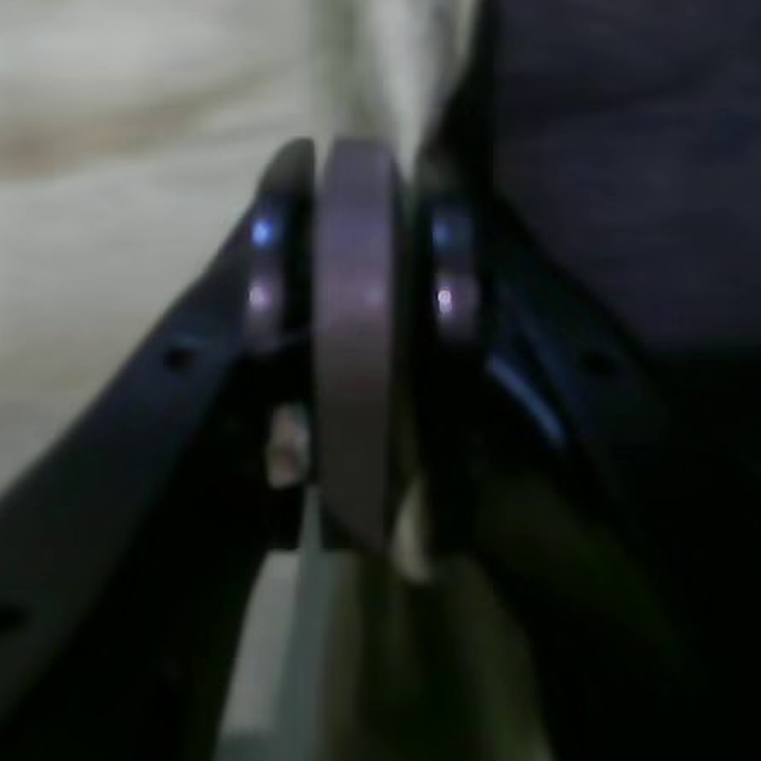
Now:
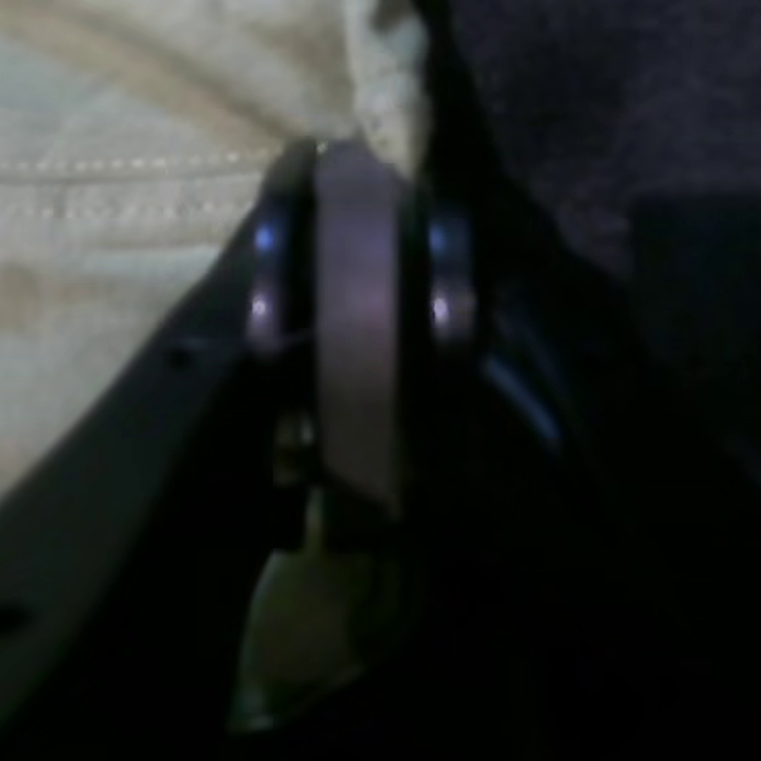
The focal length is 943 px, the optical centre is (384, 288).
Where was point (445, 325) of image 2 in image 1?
on the gripper
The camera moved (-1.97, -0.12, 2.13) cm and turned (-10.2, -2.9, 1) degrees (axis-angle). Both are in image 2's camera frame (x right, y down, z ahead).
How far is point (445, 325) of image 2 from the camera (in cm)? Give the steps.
Same point in image 1: it moves with the camera, so can't triangulate
Depth ≈ 9.0 cm
